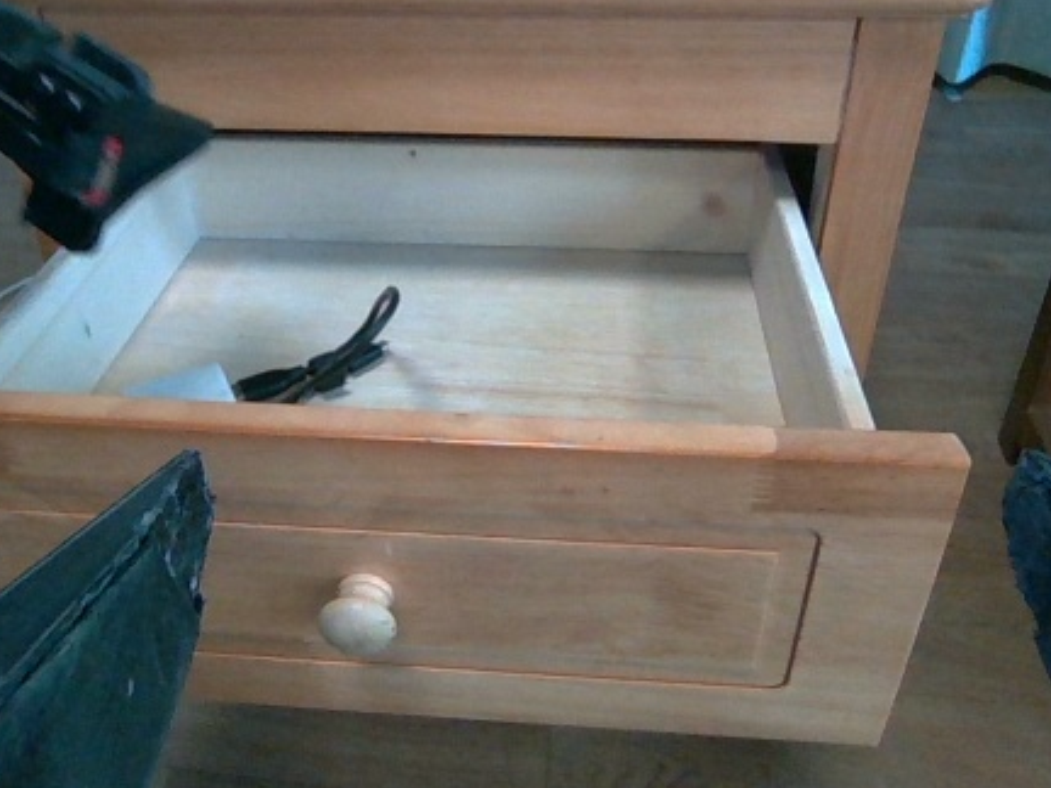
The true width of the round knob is 0.024 meters.
